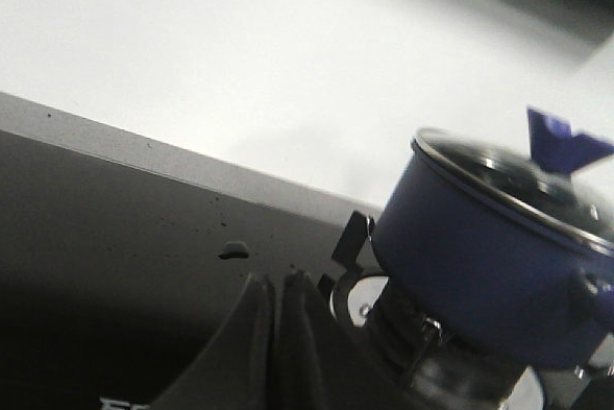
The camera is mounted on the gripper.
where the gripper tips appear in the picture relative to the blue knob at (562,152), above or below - below
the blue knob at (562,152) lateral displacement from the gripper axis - right: 7 in
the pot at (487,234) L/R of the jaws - right
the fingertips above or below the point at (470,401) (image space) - above
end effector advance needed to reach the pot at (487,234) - 6 in
